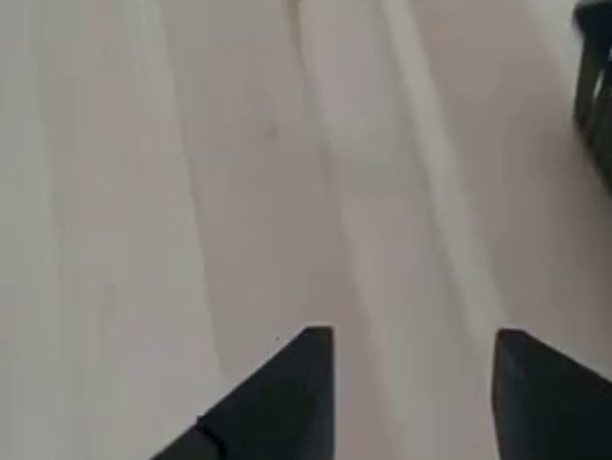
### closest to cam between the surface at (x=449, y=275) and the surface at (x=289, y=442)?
the surface at (x=289, y=442)

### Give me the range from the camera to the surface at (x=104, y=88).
~281 mm

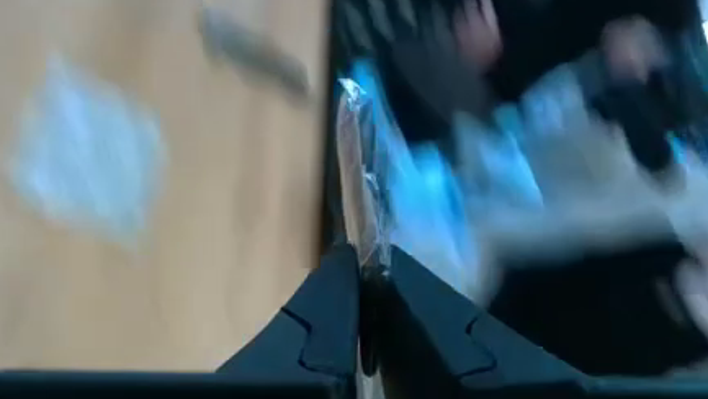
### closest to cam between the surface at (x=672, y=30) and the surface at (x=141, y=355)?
the surface at (x=141, y=355)

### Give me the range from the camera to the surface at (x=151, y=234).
~346 mm

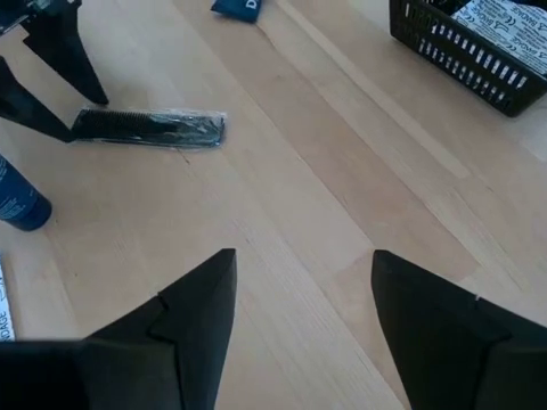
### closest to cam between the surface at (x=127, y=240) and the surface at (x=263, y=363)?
the surface at (x=263, y=363)

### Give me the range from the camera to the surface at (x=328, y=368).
~213 mm

